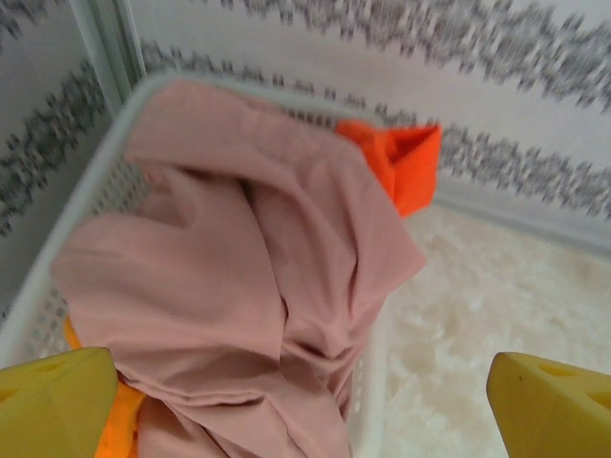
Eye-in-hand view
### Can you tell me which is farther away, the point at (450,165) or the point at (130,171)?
The point at (450,165) is the farther one.

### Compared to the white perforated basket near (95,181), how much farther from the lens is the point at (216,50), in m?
Close to 0.091 metres.

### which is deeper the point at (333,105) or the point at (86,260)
The point at (333,105), by depth.

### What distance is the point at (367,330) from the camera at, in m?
0.251 metres.

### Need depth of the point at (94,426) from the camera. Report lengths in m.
It's roughly 0.086 metres from the lens.

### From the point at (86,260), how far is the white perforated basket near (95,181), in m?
Straight line: 0.125 metres.

